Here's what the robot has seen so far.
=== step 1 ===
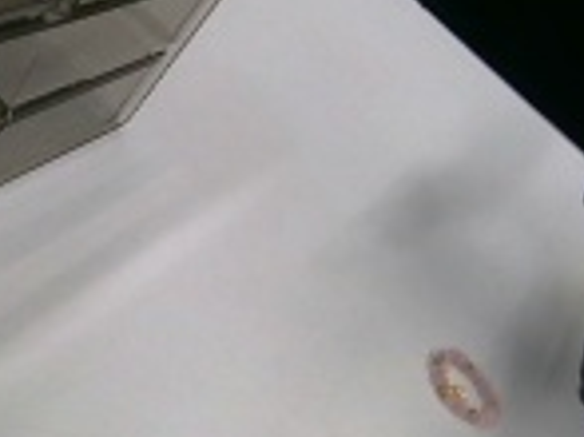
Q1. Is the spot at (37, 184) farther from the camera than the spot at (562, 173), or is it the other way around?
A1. In terms of distance to the camera, between the spot at (37, 184) and the spot at (562, 173) the larger belongs to the spot at (562, 173).

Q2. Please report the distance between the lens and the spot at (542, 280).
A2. The range from the camera to the spot at (542, 280) is 401 millimetres.

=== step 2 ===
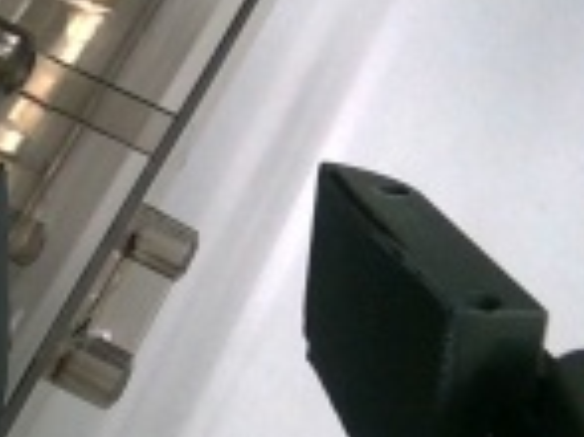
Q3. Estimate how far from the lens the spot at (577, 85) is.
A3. The spot at (577, 85) has a depth from the camera of 261 millimetres.

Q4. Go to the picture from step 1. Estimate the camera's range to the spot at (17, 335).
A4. The picture puts the spot at (17, 335) at a depth of 205 millimetres.

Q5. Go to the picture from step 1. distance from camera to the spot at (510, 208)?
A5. The estimated depth of the spot at (510, 208) from the camera is 426 millimetres.

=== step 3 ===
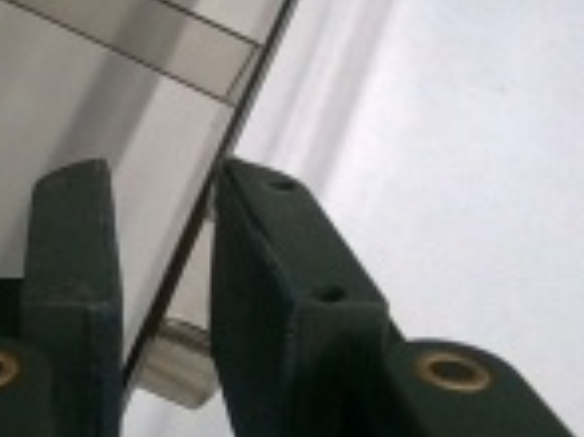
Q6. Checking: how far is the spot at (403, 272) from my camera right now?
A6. The estimated depth of the spot at (403, 272) from the camera is 186 millimetres.

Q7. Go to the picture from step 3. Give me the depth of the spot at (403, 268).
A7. The depth of the spot at (403, 268) is 186 millimetres.

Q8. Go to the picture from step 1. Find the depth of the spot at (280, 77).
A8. The spot at (280, 77) has a depth from the camera of 368 millimetres.

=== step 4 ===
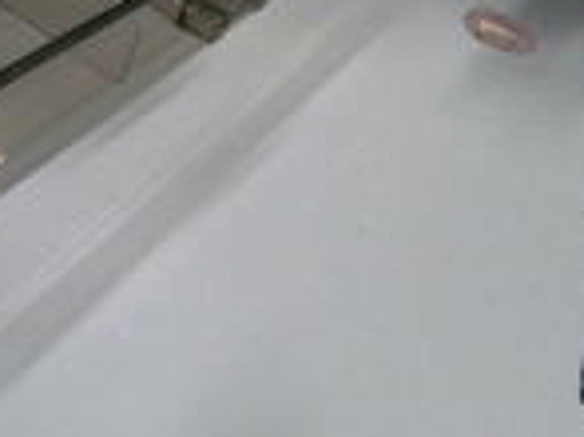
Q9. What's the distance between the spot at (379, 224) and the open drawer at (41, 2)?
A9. The segment joining the spot at (379, 224) and the open drawer at (41, 2) has a length of 135 millimetres.

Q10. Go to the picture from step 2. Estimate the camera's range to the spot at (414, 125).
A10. Measured from the camera, the spot at (414, 125) is 243 millimetres away.

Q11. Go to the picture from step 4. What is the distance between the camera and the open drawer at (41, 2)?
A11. The estimated depth of the open drawer at (41, 2) from the camera is 284 millimetres.

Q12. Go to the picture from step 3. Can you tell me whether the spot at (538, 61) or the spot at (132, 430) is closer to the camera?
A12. Between the spot at (538, 61) and the spot at (132, 430), the one more in the foreground is the spot at (132, 430).

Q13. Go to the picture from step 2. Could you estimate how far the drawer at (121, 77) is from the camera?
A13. The depth at the drawer at (121, 77) is 227 millimetres.

